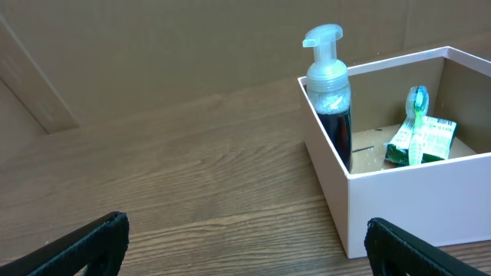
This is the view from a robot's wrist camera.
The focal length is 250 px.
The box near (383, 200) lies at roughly 17.8 centimetres from the camera.
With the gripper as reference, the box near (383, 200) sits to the right.
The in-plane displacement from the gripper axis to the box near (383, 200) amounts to 10.0 centimetres to the right and 4.6 centimetres down.
